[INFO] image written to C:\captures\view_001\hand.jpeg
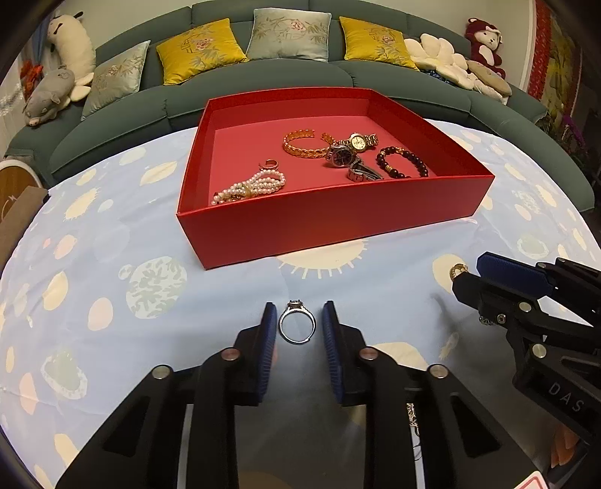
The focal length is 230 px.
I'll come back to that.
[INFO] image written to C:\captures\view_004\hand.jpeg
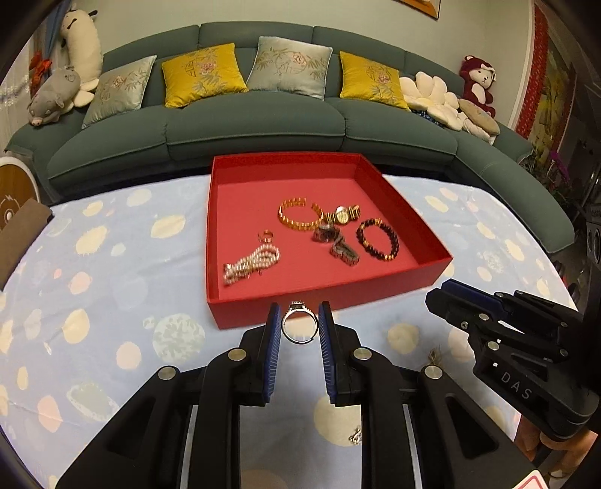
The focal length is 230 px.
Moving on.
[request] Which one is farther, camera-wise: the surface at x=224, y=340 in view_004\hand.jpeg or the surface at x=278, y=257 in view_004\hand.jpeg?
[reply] surface at x=278, y=257 in view_004\hand.jpeg
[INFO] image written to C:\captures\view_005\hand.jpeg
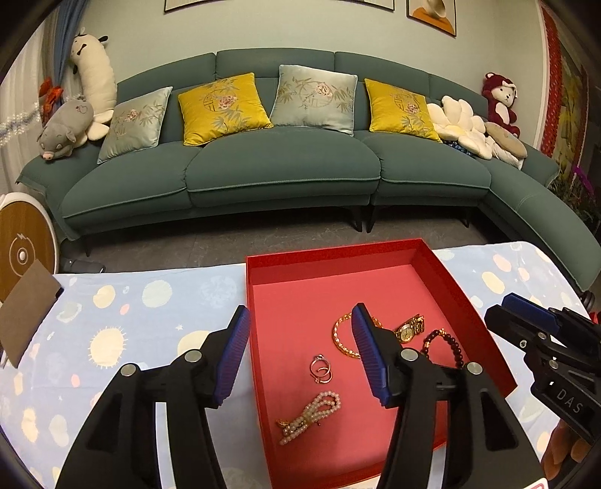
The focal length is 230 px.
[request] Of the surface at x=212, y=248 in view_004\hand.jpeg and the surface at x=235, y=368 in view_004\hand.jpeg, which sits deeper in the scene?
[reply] surface at x=212, y=248 in view_004\hand.jpeg
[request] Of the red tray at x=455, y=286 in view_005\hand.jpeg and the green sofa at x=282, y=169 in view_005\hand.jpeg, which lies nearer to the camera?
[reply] red tray
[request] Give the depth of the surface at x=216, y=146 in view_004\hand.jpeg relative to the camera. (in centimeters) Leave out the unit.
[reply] 75
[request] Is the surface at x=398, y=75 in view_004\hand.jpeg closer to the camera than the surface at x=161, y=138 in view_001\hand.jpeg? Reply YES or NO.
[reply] NO.
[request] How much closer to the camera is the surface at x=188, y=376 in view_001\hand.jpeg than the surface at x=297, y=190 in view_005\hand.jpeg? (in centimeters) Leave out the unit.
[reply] 70
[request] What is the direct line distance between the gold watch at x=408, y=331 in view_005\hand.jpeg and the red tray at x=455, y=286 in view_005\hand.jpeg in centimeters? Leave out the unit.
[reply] 8
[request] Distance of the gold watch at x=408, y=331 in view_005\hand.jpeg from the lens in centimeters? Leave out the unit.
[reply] 23
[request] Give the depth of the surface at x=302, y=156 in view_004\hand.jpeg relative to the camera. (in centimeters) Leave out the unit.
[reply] 34
